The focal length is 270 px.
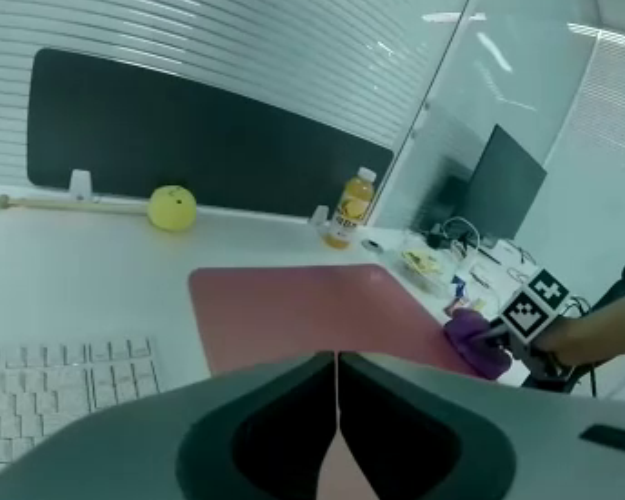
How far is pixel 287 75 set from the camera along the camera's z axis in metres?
0.49

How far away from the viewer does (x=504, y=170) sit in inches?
31.29

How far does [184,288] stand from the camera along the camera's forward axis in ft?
1.24

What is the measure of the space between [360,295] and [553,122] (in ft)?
5.19

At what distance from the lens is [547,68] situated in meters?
0.83

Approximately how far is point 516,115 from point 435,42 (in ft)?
2.15

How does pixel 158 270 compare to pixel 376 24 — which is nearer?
pixel 158 270

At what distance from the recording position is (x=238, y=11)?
1.240 ft

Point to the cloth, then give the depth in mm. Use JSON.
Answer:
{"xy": [478, 344], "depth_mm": 429}

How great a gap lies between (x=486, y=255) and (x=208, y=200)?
1.12 metres

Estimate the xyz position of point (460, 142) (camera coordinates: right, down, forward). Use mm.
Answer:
(522, -375, 842)

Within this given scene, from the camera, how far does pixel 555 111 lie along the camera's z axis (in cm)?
105.5

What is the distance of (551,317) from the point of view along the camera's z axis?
11.18 inches

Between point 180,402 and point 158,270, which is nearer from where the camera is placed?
point 180,402

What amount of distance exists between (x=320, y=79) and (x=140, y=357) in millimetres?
578

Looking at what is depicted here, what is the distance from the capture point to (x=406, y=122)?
0.69m

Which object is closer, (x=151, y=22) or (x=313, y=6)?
(x=151, y=22)

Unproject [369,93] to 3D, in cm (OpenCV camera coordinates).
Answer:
(13.5, -37.8, 59.0)
